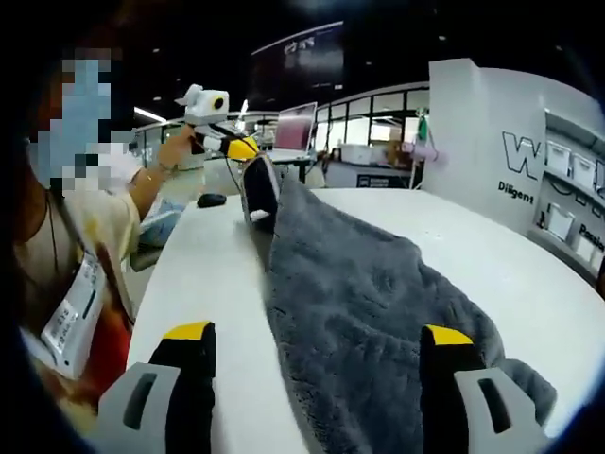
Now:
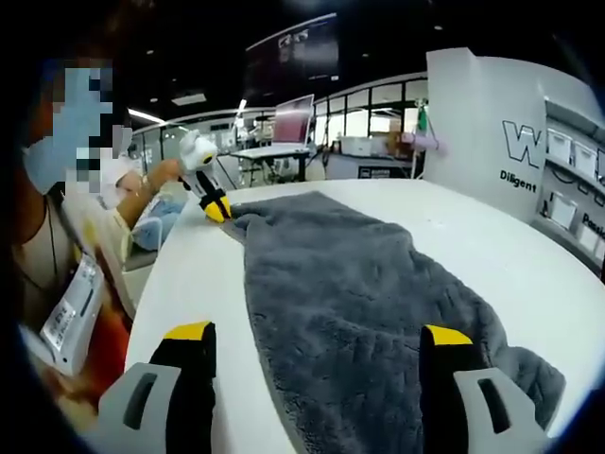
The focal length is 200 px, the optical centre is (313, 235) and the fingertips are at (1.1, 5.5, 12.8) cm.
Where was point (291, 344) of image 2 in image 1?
[309, 340]
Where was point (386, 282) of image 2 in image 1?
[396, 292]
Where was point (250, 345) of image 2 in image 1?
[266, 340]
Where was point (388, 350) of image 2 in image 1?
[396, 353]
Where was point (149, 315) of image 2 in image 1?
[151, 316]
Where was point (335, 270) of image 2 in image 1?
[348, 277]
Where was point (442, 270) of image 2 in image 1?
[448, 284]
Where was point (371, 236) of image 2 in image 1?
[383, 248]
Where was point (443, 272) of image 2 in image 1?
[449, 286]
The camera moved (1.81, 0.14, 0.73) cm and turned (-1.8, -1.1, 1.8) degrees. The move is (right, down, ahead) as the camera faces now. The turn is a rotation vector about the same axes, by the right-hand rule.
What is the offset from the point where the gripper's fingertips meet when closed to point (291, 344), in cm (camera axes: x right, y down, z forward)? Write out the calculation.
In image 1: (309, 340)
Lens distortion: too large to triangulate
Depth by eye: about 15.6 cm
Right of the camera: about -1.9 cm
Down from the camera: about 9.5 cm
From the fingertips = (right, down, depth) - fingertips = (-1.9, 9.5, 15.6) - (1.1, 5.5, 12.8) = (-3.0, 4.0, 2.8) cm
Between the fingers? no
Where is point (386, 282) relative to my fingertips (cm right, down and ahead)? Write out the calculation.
In image 1: (396, 292)
Lens distortion: too large to triangulate
Depth by eye: about 23.1 cm
Right of the camera: about 9.0 cm
Down from the camera: about 5.8 cm
From the fingertips = (right, down, depth) - fingertips = (9.0, 5.8, 23.1) - (1.1, 5.5, 12.8) = (7.9, 0.3, 10.3) cm
Between the fingers? no
